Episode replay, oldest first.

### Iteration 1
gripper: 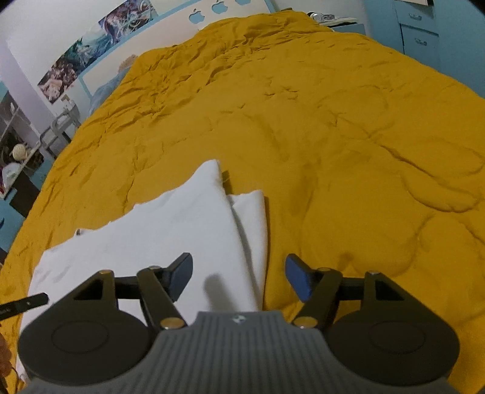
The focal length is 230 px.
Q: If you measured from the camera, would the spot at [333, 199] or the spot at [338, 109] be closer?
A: the spot at [333, 199]
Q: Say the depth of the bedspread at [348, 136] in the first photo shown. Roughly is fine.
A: approx. 22 cm
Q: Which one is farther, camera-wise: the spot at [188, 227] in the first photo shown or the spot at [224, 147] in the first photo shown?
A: the spot at [224, 147] in the first photo shown

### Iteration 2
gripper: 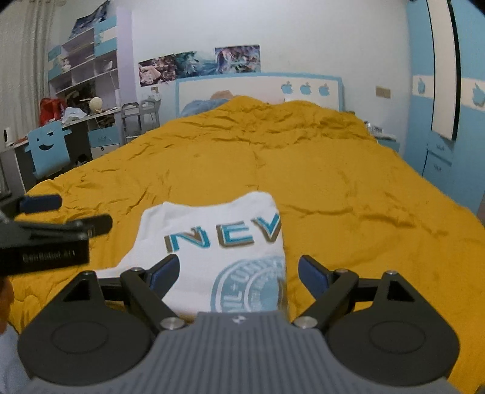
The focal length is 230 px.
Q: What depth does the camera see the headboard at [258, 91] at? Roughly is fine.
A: approx. 186 cm
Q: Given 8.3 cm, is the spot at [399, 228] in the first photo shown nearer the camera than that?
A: no
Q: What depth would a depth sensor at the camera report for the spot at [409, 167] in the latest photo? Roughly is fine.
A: approx. 77 cm
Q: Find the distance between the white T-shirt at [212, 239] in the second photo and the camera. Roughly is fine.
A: approx. 35 cm
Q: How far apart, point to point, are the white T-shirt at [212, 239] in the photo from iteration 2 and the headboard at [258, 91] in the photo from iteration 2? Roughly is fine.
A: approx. 187 cm
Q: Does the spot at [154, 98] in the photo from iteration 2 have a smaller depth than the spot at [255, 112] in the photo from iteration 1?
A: no
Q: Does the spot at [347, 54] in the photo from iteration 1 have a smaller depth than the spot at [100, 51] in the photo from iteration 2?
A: yes
